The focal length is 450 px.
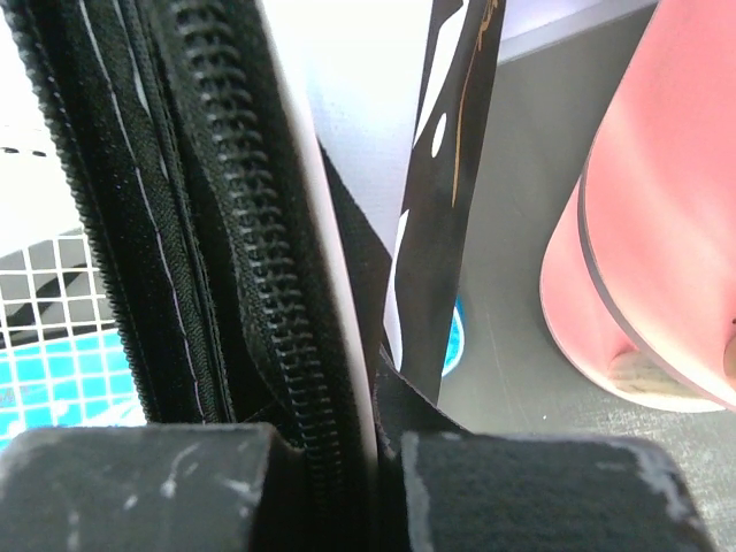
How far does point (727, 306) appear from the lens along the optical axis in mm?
170

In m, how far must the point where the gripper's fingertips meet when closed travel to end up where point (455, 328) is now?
0.233

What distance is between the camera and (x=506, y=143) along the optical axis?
0.413 meters

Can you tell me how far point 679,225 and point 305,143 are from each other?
0.182m

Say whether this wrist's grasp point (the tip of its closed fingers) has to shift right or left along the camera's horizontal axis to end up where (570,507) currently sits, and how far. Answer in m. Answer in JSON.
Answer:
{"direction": "right", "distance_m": 0.018}

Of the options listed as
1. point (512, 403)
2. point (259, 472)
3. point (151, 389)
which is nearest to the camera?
point (259, 472)

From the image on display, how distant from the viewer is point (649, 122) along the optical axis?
19.5 cm

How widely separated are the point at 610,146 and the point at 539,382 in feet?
0.713

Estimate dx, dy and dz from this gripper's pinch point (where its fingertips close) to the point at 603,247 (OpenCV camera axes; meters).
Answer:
(0.103, -0.034, 0.040)

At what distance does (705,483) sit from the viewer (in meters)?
0.317

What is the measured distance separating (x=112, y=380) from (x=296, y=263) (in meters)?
0.467

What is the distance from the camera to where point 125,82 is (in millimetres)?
64

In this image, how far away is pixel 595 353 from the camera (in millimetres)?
329

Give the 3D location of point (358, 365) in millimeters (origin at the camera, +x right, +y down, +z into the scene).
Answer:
(-1, 13, 69)

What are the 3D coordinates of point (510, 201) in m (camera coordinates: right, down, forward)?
(0.126, -0.069, 0.399)

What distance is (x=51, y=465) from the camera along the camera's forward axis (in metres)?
0.032

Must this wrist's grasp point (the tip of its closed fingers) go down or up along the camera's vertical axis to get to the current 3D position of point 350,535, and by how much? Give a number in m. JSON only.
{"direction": "down", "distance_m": 0.019}

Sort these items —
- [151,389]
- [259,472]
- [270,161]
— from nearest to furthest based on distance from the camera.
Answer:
[259,472]
[270,161]
[151,389]

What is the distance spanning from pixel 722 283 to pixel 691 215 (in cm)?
2.9

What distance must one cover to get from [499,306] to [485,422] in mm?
96

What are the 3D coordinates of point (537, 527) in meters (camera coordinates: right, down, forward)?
(0.011, 0.017, 0.030)

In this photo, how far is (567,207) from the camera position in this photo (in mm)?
361

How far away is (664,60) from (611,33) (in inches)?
10.38

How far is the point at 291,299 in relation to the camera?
6.2 cm

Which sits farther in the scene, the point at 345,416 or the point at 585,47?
the point at 585,47

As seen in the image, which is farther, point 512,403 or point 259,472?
point 512,403

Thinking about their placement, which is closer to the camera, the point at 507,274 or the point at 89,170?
the point at 89,170
